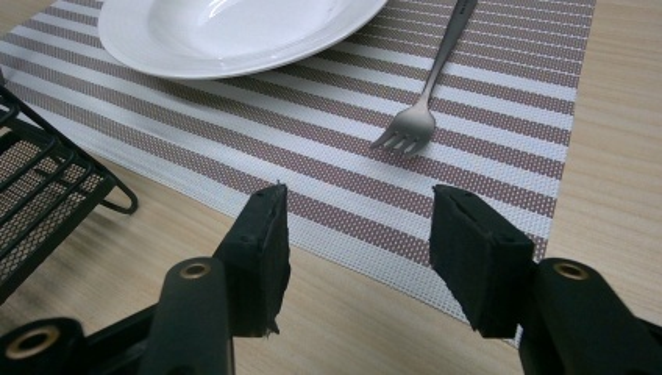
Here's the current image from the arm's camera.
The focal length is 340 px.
### distance camera point <466, 277>
(in centimetres) Tell me briefly.
Along the camera's viewing axis, point <466, 277> is 7.9 cm out.

### The silver fork @ <425, 97> is how far from the camera? (in centimetres) Tell me briefly.
From the lens, the silver fork @ <425, 97> is about 19.7 cm away.

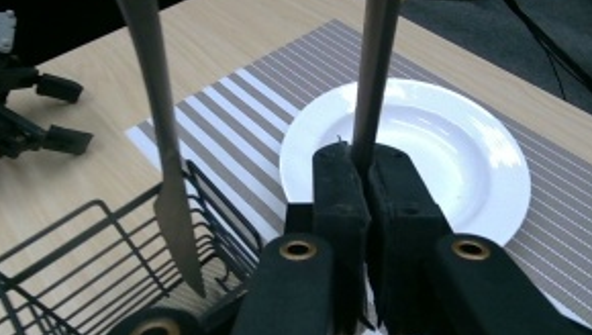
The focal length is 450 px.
### distance camera point <25, 99>
(in centimetres) Tell me briefly.
Along the camera's viewing axis, point <25, 99> is 49.8 cm out.

### Point <243, 186> is how far from the camera? (in centimetres) Tell me briefly.
From the lens, point <243, 186> is about 40.9 cm away.

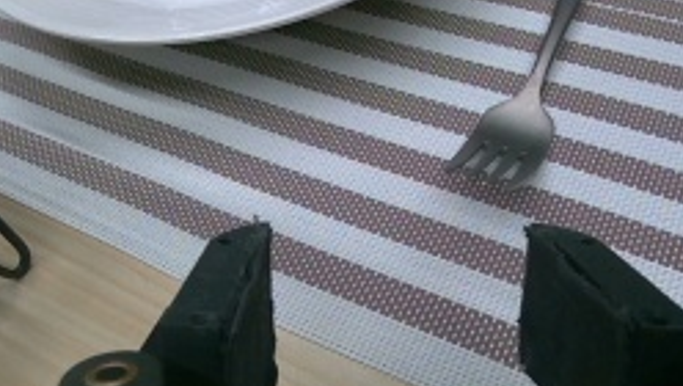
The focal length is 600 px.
### distance camera the fork @ <532, 106>
(in centimetres) Tell me briefly.
Along the camera's viewing axis, the fork @ <532, 106> is 19.5 cm out.

### Point <356, 238> is how far from the camera? (in centimetres) Tell me briefly.
From the lens, point <356, 238> is about 17.6 cm away.

